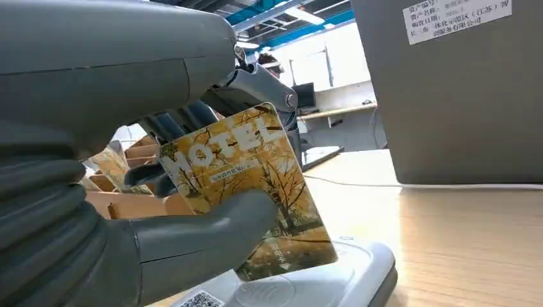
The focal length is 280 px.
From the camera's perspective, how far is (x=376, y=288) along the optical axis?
11.2 centimetres

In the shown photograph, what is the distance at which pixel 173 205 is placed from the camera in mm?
206

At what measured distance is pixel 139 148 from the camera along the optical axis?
0.327 metres

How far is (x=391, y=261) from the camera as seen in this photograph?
12.6cm
